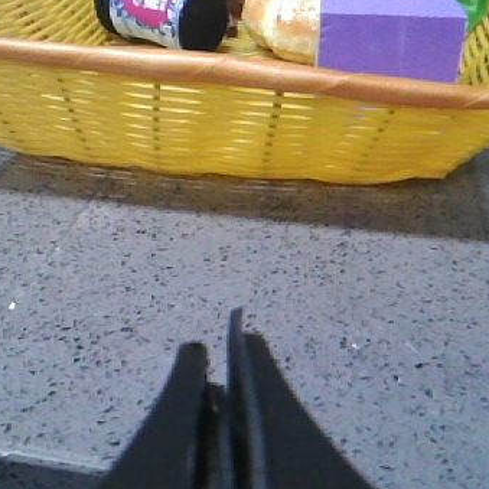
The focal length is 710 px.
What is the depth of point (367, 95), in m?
0.247
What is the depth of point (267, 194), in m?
0.312
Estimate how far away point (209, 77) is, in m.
0.253
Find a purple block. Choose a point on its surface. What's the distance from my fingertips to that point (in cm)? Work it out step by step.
Where the fingertips would meet: at (228, 394), depth: about 11.7 cm
Purple block: at (382, 29), depth: about 30.0 cm
Ahead = object depth - fingertip depth = 30.0 - 11.7 = 18.3 cm
Right of the fingertips: about 7.0 cm
Down from the fingertips: about -10.3 cm
Total distance = sqrt(ahead^2 + right^2 + down^2) = sqrt(18.3^2 + 7.0^2 + (-10.3)^2) = 22.1 cm
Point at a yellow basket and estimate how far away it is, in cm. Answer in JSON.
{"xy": [7, 49], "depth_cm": 26.4}
